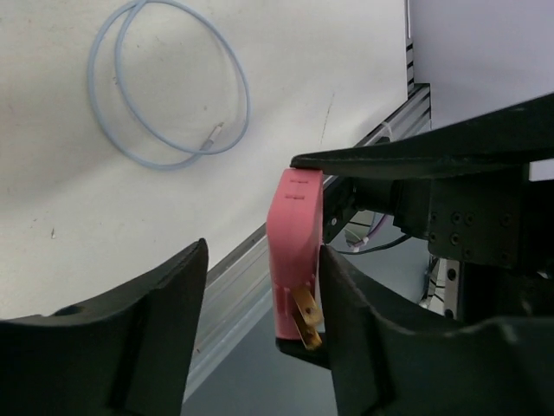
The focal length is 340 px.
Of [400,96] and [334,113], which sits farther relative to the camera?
[400,96]

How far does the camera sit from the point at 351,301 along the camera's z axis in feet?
0.29

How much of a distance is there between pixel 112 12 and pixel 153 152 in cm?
9.3

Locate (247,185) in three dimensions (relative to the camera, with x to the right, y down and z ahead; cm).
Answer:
(-2.8, -2.5, 33.6)

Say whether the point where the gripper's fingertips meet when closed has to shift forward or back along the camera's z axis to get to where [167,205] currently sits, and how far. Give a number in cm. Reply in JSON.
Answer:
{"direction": "forward", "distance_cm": 12.5}

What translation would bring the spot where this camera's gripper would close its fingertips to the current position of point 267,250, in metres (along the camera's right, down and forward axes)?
(-0.004, 0.026, 0.225)

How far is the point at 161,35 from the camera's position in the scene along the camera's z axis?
24.2 centimetres

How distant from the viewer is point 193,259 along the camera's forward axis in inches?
4.92

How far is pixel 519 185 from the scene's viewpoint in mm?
132

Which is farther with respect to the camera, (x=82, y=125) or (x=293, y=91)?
(x=293, y=91)

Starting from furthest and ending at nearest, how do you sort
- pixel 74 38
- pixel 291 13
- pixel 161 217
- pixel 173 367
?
pixel 291 13
pixel 161 217
pixel 74 38
pixel 173 367

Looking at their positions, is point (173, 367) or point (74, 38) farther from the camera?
point (74, 38)

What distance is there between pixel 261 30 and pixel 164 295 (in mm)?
287

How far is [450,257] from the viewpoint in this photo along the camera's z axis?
16.1 centimetres

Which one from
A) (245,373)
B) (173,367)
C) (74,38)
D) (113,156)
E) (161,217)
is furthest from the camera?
(245,373)

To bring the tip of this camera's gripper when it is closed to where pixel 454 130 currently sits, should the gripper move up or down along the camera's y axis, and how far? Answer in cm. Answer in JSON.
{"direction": "up", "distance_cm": 4.6}

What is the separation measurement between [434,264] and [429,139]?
0.85 metres

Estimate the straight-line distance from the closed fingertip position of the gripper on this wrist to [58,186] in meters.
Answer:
0.15

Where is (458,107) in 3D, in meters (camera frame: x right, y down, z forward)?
(0.337, -0.190, 0.619)

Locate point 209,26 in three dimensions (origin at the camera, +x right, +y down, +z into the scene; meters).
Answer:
(-0.053, -0.147, 0.268)

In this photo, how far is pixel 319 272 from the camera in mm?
141

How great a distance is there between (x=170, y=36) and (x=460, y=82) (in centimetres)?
53.9

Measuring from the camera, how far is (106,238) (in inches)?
9.55

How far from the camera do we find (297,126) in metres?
0.38

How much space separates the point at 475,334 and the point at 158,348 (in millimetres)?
78

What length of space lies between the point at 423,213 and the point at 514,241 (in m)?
0.26

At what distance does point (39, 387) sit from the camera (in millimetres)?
51
